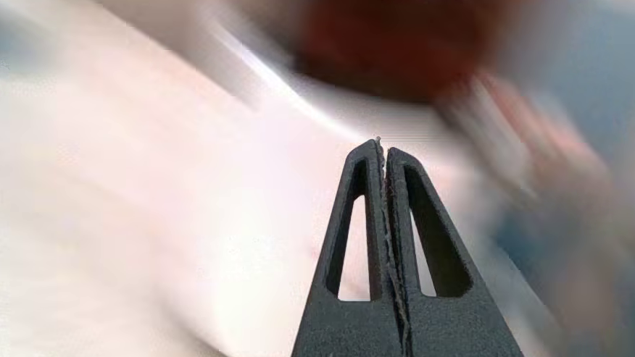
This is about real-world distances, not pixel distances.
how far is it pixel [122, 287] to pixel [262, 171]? Approx. 19.9 cm
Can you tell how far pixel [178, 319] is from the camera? Approx. 38.3 cm
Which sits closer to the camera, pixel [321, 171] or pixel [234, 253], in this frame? Pixel [321, 171]
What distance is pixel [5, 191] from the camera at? Approx. 44.5 cm
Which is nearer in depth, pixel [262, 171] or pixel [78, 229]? Pixel [262, 171]
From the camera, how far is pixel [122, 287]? Approx. 39.3 cm
